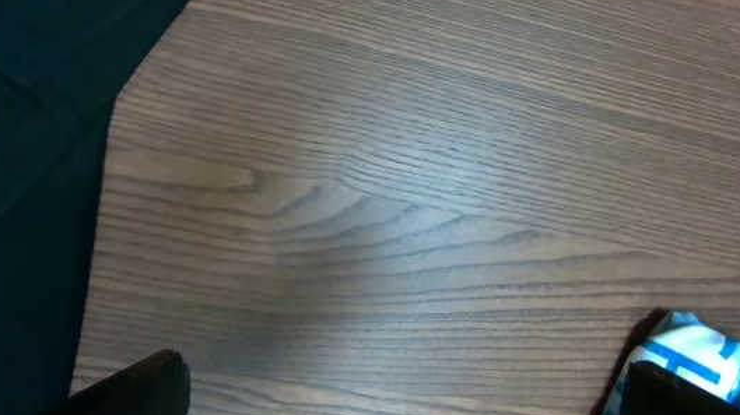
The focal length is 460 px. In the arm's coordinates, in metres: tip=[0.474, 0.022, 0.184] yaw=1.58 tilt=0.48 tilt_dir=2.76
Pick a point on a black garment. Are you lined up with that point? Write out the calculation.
Black garment: pixel (63, 21)
Spot straight below the gripper: (346, 266)
Offset right in the picture ≈ -0.153 m
Offset up in the picture ≈ 0.134 m
Picture right, in the arm's axes = (cos(yaw), sin(yaw)) = (cos(1.58), sin(1.58)) = (-0.009, 1.000)
Picture up, in the arm's axes = (-sin(yaw), cos(yaw)) = (-1.000, -0.009)
Move = offset right × picture right + offset up × picture up = -0.153 × (-0.009, 1.000) + 0.134 × (-1.000, -0.009) = (-0.133, -0.154) m
New position = tip + move = (0.474, 0.022) + (-0.133, -0.154) = (0.341, -0.132) m
Distance to move = √((-0.133)² + (-0.154)²) = 0.203 m
Lined up (within 0.02 m)? 0.203 ≥ 0.02, so no
